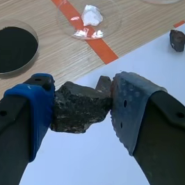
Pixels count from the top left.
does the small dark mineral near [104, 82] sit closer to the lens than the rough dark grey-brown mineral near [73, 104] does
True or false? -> False.
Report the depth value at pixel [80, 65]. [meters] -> 0.341 m, roughly.
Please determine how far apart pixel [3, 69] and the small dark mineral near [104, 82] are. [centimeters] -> They're about 12.5 cm apart.
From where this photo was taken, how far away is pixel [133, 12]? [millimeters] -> The camera is 394 mm from pixel [133, 12].
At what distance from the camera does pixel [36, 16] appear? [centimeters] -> Maybe 37.9 cm.
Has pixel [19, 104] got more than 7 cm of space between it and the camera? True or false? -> True.
